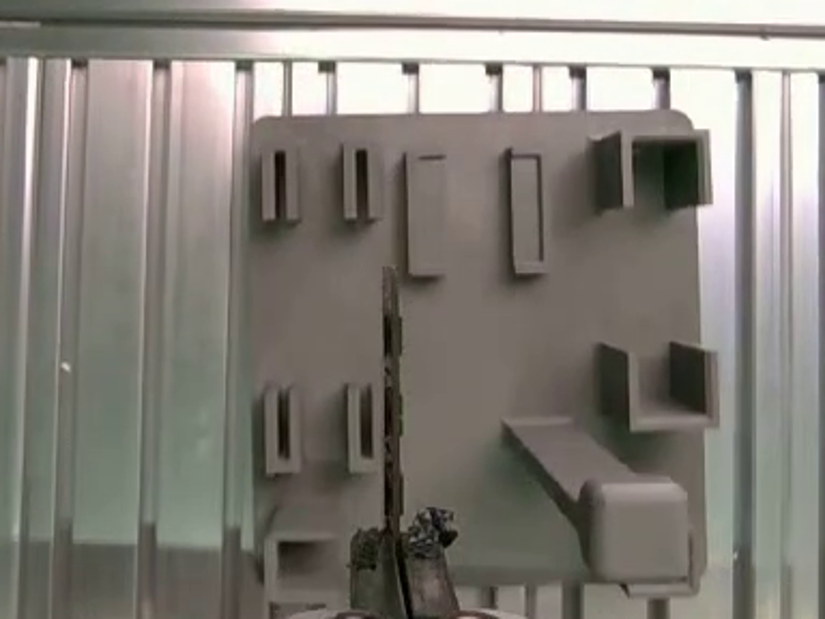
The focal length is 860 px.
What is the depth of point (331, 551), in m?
0.374
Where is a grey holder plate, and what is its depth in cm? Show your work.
Pixel: (538, 235)
Edges: (477, 117), (488, 584)
Span in pixels = sqrt((488 - 477)^2 + (584 - 117)^2) = 467 px
Real span: about 21.4 cm
Depth = focal length * real span / span in pixels = 860 * 21.4 / 467 = 39.4 cm
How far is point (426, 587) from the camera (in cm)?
13.2
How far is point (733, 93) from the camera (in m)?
0.402
